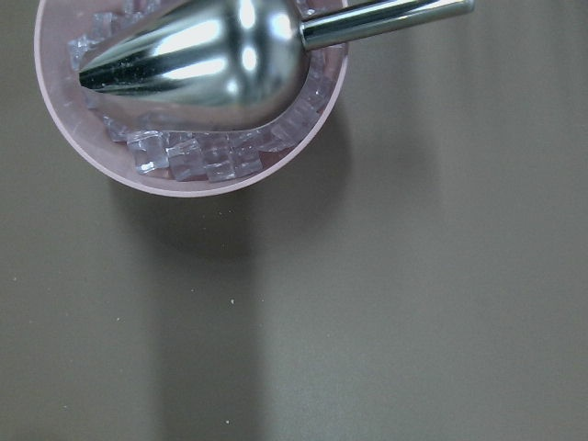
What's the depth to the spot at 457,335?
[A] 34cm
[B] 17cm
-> A
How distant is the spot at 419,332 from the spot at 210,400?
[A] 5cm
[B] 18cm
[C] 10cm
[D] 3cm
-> B
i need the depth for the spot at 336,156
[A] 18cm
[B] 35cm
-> B
